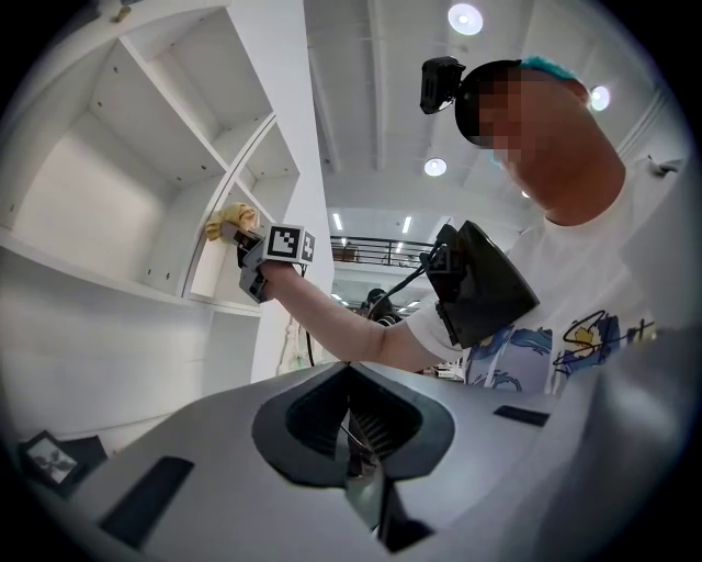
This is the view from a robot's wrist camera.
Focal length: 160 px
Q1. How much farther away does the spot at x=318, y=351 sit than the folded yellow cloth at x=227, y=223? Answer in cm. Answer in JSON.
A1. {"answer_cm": 154}

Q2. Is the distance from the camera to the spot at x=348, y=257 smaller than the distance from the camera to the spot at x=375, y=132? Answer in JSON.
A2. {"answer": false}

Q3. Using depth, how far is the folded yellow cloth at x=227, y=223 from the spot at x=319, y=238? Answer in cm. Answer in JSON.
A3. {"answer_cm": 154}

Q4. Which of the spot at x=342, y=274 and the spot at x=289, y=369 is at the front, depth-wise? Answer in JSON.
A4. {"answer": "spot at x=289, y=369"}

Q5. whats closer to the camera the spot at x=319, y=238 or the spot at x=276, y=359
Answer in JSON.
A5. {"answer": "spot at x=276, y=359"}

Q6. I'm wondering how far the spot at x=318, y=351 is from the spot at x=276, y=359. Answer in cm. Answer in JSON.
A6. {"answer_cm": 80}

